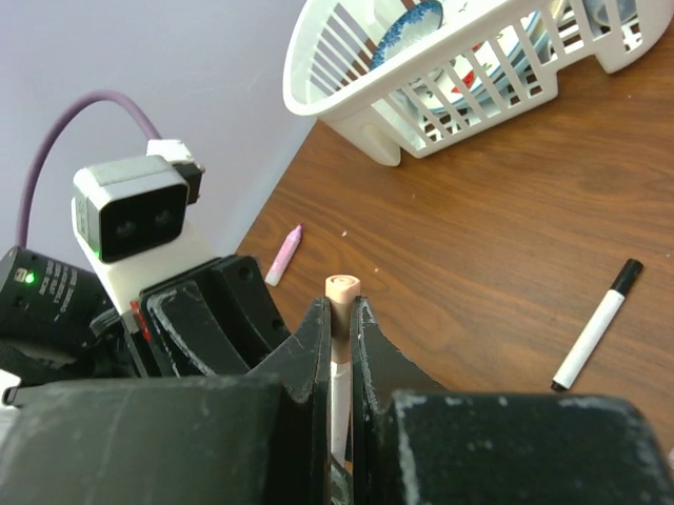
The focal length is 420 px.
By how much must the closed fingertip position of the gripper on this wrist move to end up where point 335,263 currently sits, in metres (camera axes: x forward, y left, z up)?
(0.405, 0.012, 0.012)

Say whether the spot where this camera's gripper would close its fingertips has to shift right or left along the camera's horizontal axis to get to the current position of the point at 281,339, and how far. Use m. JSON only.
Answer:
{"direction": "left", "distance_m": 0.031}

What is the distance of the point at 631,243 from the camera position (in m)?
0.341

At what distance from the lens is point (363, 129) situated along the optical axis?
18.55 inches

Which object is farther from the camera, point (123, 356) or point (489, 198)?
point (489, 198)

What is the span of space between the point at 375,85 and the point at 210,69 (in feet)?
1.179

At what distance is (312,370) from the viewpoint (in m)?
0.084

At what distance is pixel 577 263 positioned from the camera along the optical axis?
1.185 ft

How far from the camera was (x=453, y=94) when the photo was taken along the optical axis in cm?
47.9

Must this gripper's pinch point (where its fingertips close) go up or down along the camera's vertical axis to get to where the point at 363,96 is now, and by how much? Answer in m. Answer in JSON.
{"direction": "up", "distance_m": 0.180}

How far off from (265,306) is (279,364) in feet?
0.427

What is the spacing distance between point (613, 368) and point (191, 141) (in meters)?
0.625

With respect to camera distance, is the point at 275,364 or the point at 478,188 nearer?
the point at 275,364

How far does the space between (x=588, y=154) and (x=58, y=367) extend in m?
0.459

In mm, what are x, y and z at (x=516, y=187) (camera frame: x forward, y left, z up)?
(430, -178, 74)

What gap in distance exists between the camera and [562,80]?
0.445 m

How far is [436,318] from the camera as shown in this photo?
1.404ft

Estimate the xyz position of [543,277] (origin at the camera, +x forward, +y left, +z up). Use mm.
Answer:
(375, -181, -17)

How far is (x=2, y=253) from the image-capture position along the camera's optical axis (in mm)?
558

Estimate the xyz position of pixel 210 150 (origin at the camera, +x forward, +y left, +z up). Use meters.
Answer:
(0.676, 0.222, 0.177)

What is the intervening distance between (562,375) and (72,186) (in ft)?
2.111

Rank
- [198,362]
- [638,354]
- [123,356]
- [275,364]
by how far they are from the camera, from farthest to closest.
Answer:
[638,354] → [123,356] → [198,362] → [275,364]

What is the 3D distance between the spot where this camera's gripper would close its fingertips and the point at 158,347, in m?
0.093

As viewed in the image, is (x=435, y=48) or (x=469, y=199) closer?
(x=435, y=48)

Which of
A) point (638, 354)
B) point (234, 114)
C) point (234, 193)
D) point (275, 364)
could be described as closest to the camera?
point (275, 364)

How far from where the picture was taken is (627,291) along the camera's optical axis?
326 mm

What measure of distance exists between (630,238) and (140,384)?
402 mm
